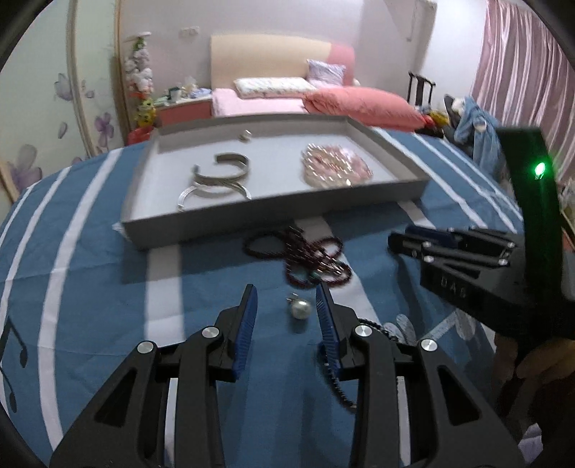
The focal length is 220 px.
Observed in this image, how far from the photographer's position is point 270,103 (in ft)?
4.652

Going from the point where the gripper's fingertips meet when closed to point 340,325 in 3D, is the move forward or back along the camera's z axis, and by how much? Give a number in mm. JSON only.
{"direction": "back", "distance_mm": 56}

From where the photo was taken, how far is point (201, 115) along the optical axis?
1.558 meters

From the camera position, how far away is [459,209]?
0.816 feet

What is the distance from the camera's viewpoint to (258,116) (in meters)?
0.306

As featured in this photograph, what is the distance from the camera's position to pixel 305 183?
238 millimetres

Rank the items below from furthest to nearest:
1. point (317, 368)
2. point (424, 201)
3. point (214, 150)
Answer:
point (214, 150) → point (424, 201) → point (317, 368)

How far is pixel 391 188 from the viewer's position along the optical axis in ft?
0.681

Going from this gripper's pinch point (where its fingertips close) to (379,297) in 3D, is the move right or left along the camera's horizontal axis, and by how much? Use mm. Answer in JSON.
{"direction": "right", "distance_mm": 69}

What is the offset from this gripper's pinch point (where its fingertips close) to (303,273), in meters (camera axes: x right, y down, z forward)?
(0.012, -0.006, 0.030)

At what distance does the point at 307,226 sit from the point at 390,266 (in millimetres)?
80

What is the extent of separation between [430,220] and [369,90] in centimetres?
137.7

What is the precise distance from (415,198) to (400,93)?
3064mm

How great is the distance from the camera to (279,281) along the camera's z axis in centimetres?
15.5

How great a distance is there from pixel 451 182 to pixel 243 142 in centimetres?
35.6

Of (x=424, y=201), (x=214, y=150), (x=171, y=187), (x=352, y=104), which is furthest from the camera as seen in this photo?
(x=352, y=104)

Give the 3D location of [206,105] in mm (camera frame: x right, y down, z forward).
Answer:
(-655, -1044, 1507)

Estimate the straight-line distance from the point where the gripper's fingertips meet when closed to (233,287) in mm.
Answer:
41

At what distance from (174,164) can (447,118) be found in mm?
2388

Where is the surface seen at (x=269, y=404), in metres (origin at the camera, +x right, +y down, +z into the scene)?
(-0.010, 0.096, 0.097)

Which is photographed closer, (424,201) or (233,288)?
(233,288)

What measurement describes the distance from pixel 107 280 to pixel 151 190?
0.115 meters

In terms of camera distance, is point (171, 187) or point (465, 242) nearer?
point (465, 242)

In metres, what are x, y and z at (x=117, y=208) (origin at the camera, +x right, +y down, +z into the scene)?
(-0.185, -0.027, 0.188)

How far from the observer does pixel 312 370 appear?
11.4 centimetres

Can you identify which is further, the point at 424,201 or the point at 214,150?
the point at 214,150

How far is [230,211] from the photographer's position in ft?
0.527
